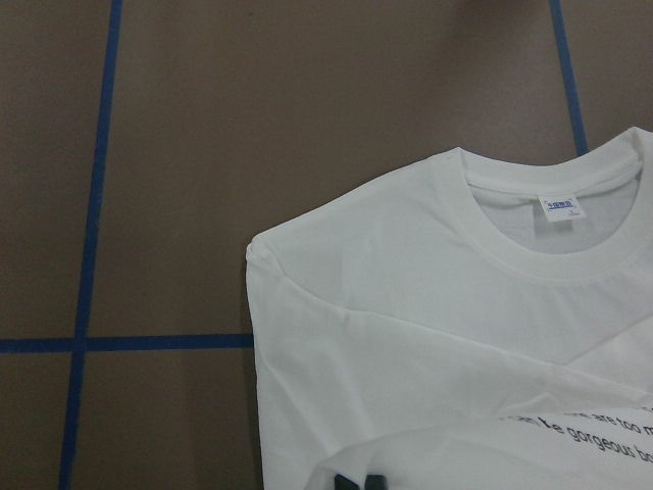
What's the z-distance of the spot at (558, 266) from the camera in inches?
about 14.5 in
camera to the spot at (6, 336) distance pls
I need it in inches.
about 13.7 in
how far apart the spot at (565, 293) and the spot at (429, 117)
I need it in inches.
about 7.0 in
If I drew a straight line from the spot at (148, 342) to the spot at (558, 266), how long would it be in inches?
about 12.4 in
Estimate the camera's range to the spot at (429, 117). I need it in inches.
about 15.7 in
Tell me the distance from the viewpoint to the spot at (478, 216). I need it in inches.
about 14.8 in
